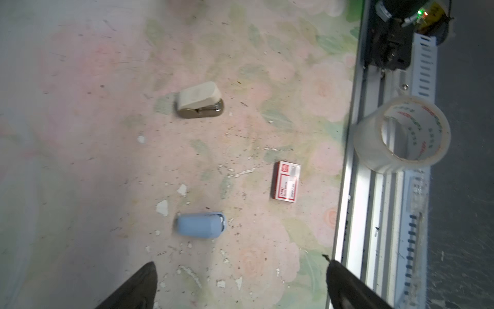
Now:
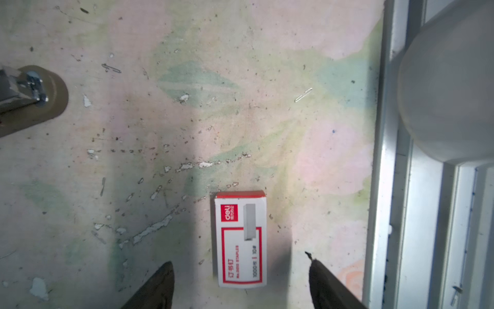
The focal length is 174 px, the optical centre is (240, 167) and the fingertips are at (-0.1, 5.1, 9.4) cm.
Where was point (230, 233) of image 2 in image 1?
[284, 176]
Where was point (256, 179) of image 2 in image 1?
[295, 160]
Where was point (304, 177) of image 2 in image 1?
[315, 163]
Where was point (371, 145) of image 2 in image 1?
[343, 157]
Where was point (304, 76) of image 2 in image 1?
[318, 125]
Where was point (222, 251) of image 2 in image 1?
[279, 183]
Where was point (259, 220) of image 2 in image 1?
[296, 174]
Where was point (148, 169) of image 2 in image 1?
[249, 145]
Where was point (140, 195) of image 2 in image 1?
[243, 156]
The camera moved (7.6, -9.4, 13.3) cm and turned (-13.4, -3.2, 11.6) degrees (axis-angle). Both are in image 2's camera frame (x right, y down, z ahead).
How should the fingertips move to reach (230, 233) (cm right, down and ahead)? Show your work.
Same point in image 1: (284, 176)
Lens distortion: small
Without the rotation = (284, 176) rotated by (13.4, 3.2, -11.6) degrees = (292, 125)
Shift in y = 125 - 233 = -108 px
Pixels from centre = 125 - 167 = -42 px
Depth = (focal length * move down - pixels from centre * move ahead) / shift = (174 * (-9.4) - (-42) * 13.3) / (-108) = (-1635.6 - (-558.6)) / (-108) = -1077 / (-108) = 10.0 cm
Right of the camera: about -0.6 cm
Down from the camera: about 3.5 cm
From the fingertips = (right, down, depth) - fingertips = (-0.6, 3.5, 10.0) - (-0.1, 5.1, 9.4) = (-0.5, -1.6, 0.6) cm
Between the fingers? maybe
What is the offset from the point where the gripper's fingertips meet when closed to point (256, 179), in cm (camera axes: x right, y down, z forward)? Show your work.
Same point in image 1: (295, 160)
Lens distortion: small
Without the rotation = (295, 160) rotated by (13.4, 3.2, -11.6) degrees = (302, 105)
Shift in y = 105 - 179 = -74 px
Pixels from centre = 105 - 167 = -62 px
Depth = (focal length * move down - pixels from centre * move ahead) / shift = (174 * (-9.4) - (-62) * 13.3) / (-74) = (-1635.6 - (-824.6)) / (-74) = -811 / (-74) = 11.0 cm
Right of the camera = (x - centre x) * depth / focal length = (256 - 240) * 11.0 / 174 = 1.0 cm
Down from the camera = (y - centre y) * depth / focal length = (179 - 167) * 11.0 / 174 = 0.8 cm
From the fingertips = (right, down, depth) - fingertips = (1.0, 0.8, 11.0) - (-0.1, 5.1, 9.4) = (1.1, -4.3, 1.6) cm
Between the fingers? no
